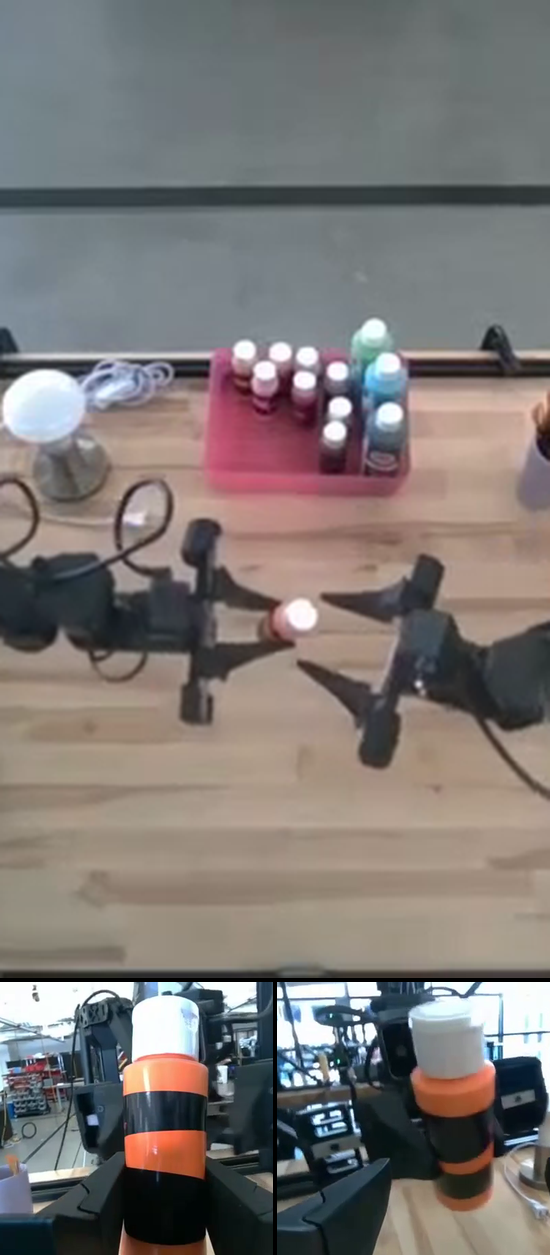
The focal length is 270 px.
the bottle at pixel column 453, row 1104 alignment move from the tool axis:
Left by 9 millimetres, up by 26 millimetres.
